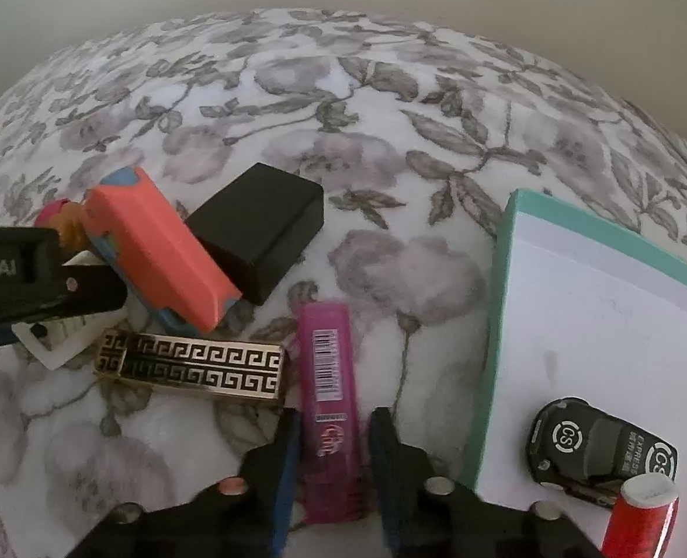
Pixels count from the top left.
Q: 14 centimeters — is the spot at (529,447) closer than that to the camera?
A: yes
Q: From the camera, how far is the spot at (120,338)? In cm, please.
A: roughly 12.1 centimeters
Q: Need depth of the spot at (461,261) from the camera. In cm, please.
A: roughly 15.7 centimeters
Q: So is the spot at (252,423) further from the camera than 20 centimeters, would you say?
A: no
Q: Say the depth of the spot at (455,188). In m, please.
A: roughly 0.181 meters
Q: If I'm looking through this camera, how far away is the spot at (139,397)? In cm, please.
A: roughly 12.4 centimeters
